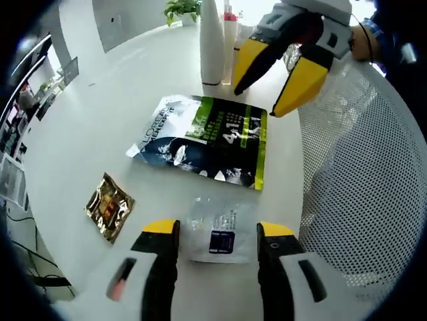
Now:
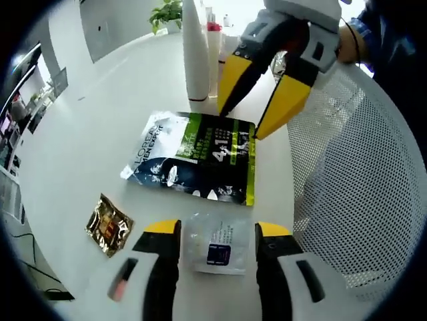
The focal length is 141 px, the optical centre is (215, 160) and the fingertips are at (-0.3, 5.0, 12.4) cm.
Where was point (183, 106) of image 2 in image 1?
[196, 91]
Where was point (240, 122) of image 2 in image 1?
[252, 108]
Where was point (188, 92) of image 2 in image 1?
[202, 76]
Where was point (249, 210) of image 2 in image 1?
[257, 194]
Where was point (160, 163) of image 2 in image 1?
[168, 143]
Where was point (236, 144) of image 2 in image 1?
[247, 128]
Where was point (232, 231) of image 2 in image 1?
[235, 216]
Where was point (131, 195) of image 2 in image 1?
[136, 174]
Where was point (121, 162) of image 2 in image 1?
[128, 142]
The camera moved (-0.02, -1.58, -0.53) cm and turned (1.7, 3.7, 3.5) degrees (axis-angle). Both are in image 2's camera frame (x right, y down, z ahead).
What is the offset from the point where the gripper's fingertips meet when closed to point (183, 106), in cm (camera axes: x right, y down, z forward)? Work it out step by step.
In image 1: (196, 91)
Lens distortion: small
Corrected for the turn = (196, 91) rotated by (-1.7, -3.7, -3.5) degrees = (183, 97)
Shift in y = 97 − 106 = -9 px, too small to triangulate
Estimated depth ≈ 21.7 cm
Right of the camera ≈ -5.3 cm
Down from the camera ≈ -8.9 cm
Offset = (right, down, depth) − fingertips = (-5.3, -8.9, 21.7) − (-0.3, 5.0, 12.4) = (-5.0, -13.9, 9.3) cm
Between the fingers? no
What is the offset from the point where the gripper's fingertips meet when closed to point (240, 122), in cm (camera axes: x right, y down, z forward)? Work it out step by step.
In image 1: (252, 108)
Lens distortion: too large to triangulate
Estimated depth ≈ 19.4 cm
Right of the camera ≈ 3.5 cm
Down from the camera ≈ -5.4 cm
Offset = (right, down, depth) − fingertips = (3.5, -5.4, 19.4) − (-0.3, 5.0, 12.4) = (3.8, -10.4, 7.0) cm
Between the fingers? no
